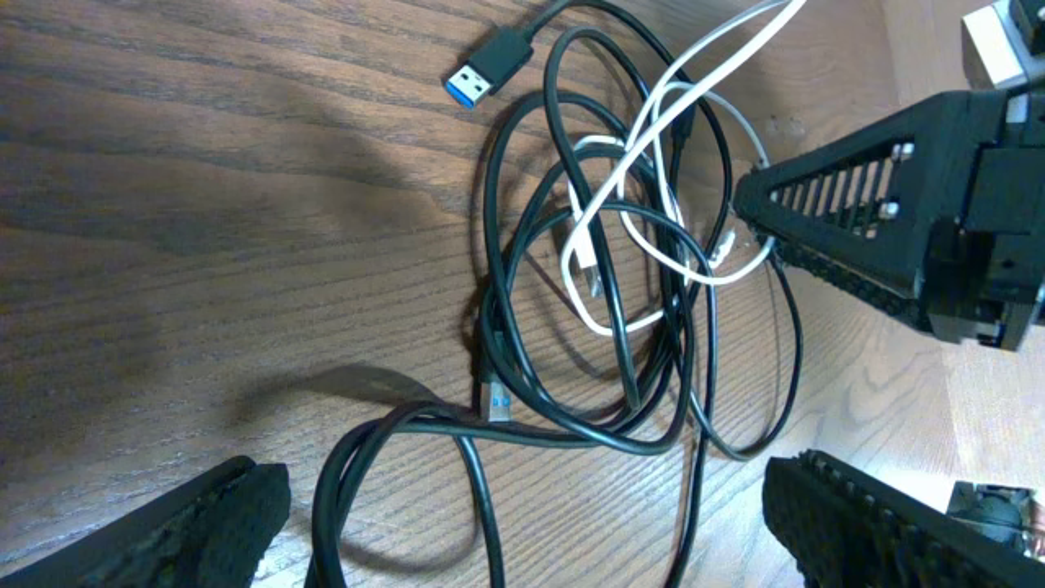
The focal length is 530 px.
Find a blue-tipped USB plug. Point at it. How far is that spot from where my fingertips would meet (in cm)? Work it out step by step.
Where the fingertips would meet: at (522, 482), depth ≈ 9.5 cm
Blue-tipped USB plug: at (495, 62), depth ≈ 19.2 cm
Ahead = object depth − fingertip depth = 19.2 − 9.5 = 9.7 cm
Right of the fingertips ≈ -1.1 cm
Down from the fingertips ≈ -11.8 cm
Straight-line distance = √(ahead² + right² + down²) = √(9.7² + (-1.1)² + (-11.8)²) = 15.3 cm
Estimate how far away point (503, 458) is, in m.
0.185
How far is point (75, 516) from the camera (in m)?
0.106
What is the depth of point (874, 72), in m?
0.681
